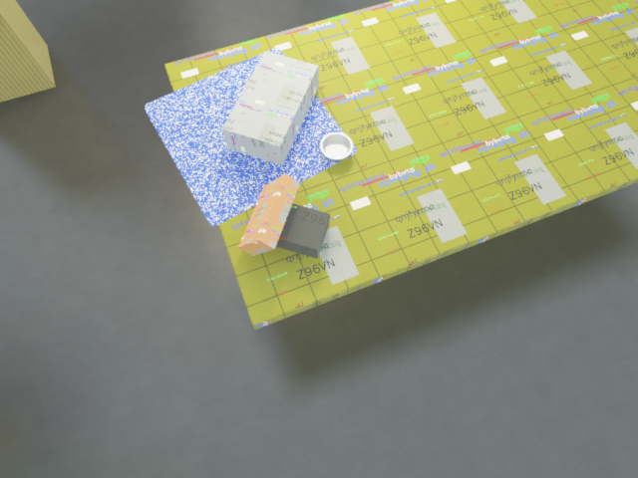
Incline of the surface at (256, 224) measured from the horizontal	55°
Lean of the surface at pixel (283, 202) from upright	55°
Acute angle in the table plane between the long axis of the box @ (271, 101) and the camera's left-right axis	70°
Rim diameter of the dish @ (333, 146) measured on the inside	5.1 cm
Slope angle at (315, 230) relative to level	0°
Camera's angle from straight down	24°
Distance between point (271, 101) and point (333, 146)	13.6 cm
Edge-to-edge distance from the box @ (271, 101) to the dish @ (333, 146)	5.2 cm
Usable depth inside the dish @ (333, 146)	1.4 cm
